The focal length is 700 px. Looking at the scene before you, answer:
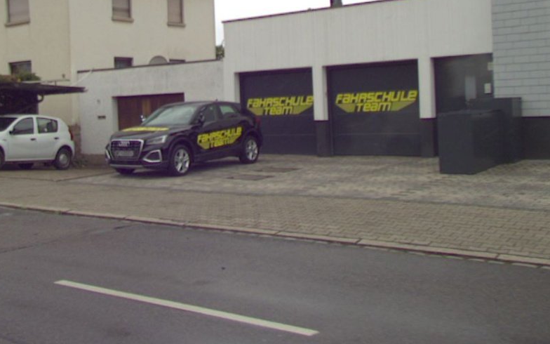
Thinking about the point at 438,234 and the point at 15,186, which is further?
the point at 15,186

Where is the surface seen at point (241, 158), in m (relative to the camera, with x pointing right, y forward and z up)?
(-0.80, 16.40, 0.31)

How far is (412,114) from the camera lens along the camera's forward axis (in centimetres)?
1689

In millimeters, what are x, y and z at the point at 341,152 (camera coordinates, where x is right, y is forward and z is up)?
(1612, 17912, 492)

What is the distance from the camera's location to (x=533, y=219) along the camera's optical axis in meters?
8.90

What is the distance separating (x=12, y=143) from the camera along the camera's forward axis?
17.5m

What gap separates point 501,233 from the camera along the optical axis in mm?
8277

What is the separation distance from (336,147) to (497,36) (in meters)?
4.69

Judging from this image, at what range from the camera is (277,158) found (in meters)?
18.8

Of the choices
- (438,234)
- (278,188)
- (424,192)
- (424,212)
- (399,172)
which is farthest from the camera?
(399,172)

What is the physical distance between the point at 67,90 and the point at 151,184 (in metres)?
7.76

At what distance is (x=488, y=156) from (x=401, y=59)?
12.5 feet

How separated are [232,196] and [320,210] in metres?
2.22

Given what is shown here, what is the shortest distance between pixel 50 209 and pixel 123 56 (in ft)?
45.9

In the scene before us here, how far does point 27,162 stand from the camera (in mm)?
18034

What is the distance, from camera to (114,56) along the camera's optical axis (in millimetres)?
23748

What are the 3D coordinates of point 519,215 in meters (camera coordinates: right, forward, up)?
(2.90, 9.03, -0.49)

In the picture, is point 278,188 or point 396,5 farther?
point 396,5

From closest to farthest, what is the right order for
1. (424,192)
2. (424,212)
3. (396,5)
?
1. (424,212)
2. (424,192)
3. (396,5)

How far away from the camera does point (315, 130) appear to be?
1821 centimetres

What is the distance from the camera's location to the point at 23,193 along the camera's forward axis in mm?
12926

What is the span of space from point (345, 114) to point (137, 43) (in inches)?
398

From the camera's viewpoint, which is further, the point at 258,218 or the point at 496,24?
the point at 496,24
